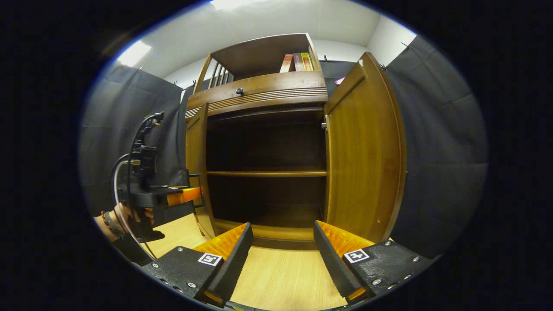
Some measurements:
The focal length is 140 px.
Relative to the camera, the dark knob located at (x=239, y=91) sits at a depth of 428 mm.
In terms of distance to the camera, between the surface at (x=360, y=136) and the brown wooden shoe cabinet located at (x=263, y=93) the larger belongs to the brown wooden shoe cabinet located at (x=263, y=93).
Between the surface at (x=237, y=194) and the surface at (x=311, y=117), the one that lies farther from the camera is the surface at (x=237, y=194).
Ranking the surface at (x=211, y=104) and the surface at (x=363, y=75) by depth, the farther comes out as the surface at (x=211, y=104).
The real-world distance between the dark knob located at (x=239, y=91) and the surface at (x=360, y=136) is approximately 429 mm.
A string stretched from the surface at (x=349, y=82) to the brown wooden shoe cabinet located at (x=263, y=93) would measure 325 mm.
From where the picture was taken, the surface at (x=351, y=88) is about 176 mm away.
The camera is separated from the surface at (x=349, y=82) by 174 mm.
